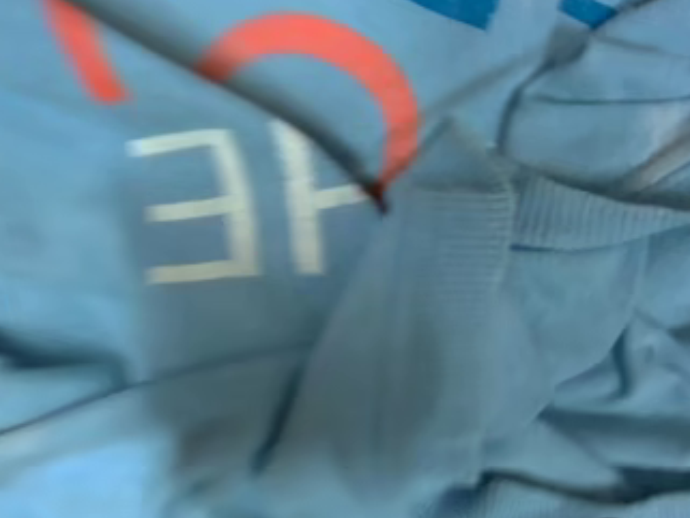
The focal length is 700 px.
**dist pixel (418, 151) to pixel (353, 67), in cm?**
Approximately 2.3 cm.

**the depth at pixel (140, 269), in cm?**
Approximately 16.2 cm.

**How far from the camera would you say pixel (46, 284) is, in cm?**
Approximately 16.1 cm.

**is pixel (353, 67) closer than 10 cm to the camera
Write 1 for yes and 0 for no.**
0

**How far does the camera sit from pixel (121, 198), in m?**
Approximately 0.161 m.

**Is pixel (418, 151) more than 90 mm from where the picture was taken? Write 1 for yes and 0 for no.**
1

